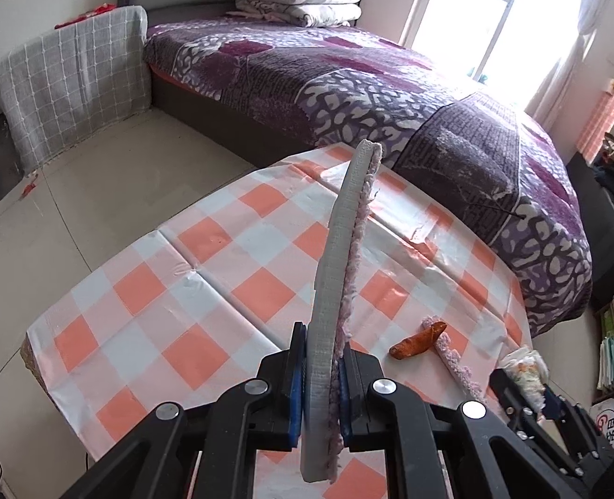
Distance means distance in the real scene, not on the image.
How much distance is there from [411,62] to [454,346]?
1.29 meters

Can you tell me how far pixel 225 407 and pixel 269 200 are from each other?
15.12 inches

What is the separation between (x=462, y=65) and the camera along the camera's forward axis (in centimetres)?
185.3

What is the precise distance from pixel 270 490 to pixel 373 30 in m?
2.94

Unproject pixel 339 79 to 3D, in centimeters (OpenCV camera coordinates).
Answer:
(7.7, -43.0, 63.4)

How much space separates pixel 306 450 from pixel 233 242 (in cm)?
32.0

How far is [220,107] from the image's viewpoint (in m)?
0.80

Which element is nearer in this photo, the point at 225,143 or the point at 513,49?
the point at 225,143

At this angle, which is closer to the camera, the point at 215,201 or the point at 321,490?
the point at 321,490

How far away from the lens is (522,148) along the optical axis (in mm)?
698

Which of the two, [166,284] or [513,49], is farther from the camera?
[513,49]

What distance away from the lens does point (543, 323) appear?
45.5 cm

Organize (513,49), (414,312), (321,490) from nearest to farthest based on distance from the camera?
(321,490), (414,312), (513,49)

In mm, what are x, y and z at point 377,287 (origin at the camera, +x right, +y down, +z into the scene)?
(94, 50, 375)

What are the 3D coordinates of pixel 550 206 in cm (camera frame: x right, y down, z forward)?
(56.9, -11.0, 49.4)

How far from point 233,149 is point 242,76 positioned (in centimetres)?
27.1

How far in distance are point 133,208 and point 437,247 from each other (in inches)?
30.85

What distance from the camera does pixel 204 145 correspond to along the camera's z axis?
94.1 cm

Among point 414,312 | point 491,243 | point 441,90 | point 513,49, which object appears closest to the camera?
point 414,312

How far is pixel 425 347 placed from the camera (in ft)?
1.04

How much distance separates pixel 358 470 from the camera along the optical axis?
22.7 centimetres

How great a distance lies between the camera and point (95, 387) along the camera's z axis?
22.2 centimetres

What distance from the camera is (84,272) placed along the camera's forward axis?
0.57 metres
